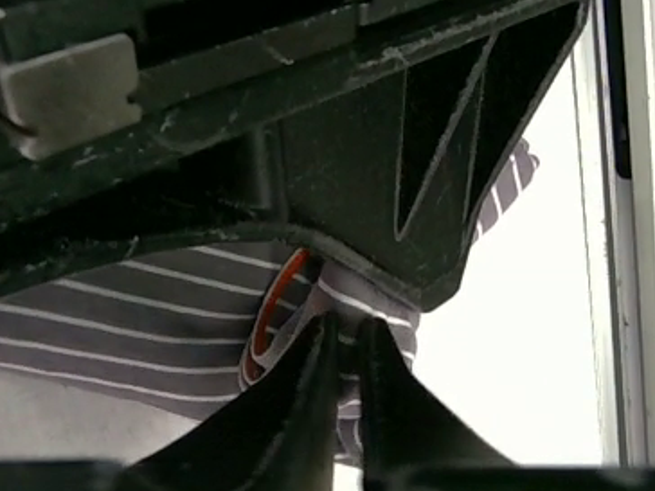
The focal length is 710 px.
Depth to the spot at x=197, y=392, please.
approximately 156mm
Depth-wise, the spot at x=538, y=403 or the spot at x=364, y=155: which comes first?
the spot at x=364, y=155
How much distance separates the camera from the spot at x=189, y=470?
approximately 74mm
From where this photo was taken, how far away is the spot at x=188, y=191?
approximately 83mm
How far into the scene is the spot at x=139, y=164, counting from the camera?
approximately 65mm
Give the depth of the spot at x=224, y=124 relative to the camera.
approximately 68mm
